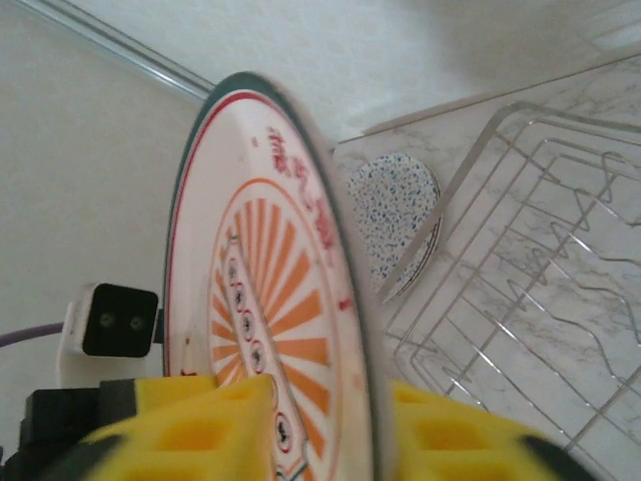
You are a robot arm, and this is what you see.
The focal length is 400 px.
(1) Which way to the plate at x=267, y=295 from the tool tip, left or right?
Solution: left
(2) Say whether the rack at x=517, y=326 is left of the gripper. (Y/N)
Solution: N
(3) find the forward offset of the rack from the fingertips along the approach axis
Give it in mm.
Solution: approx. 264 mm
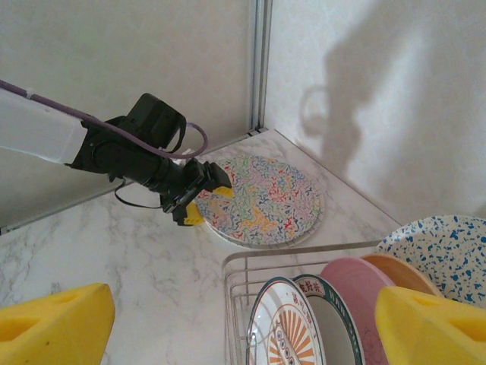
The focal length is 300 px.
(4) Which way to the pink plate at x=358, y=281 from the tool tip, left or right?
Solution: right
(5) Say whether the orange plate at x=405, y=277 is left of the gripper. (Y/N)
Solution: N
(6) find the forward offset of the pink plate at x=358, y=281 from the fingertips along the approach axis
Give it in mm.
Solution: approx. 179 mm
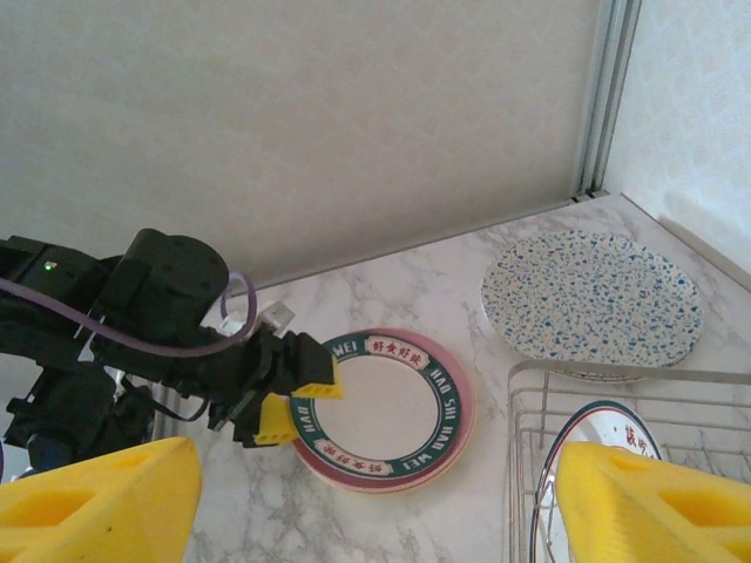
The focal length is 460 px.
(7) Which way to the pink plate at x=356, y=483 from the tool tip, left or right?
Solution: left
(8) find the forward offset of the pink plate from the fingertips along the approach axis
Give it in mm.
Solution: approx. 238 mm
